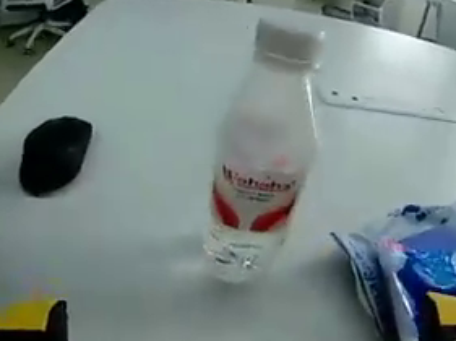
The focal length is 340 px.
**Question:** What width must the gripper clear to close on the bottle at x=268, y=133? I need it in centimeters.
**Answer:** Probably around 4.7cm.

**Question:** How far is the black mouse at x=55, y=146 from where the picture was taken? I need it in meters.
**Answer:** Its depth is about 0.277m.

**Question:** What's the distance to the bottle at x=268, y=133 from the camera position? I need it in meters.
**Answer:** The bottle at x=268, y=133 sits about 0.162m away.

